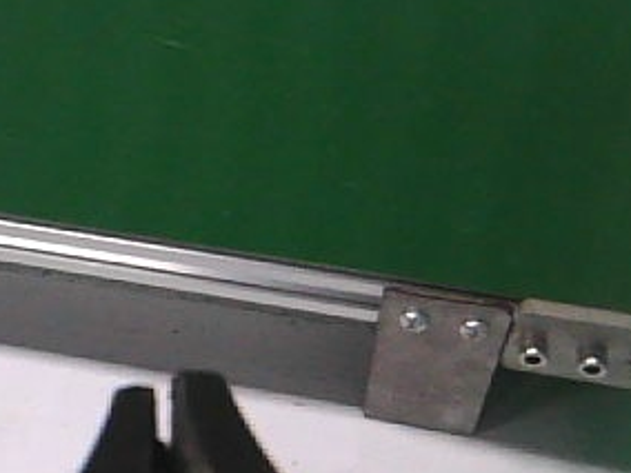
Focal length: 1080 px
From the lens, the point at (432, 63) is about 34 cm away.
From the viewpoint of this photo, the point at (183, 160) is 31 cm away.
From the viewpoint of this photo, the point at (336, 121) is 32 cm away.
Of the two, the point at (163, 256) and the point at (212, 436), the one nearest the camera is the point at (212, 436).
The nearer to the camera, of the point at (132, 160) and the point at (103, 449), is the point at (103, 449).
The point at (103, 449) and the point at (432, 63) sit about 26 cm from each other.
A string stretched from the point at (163, 256) to the point at (183, 160) would measure 3 cm.
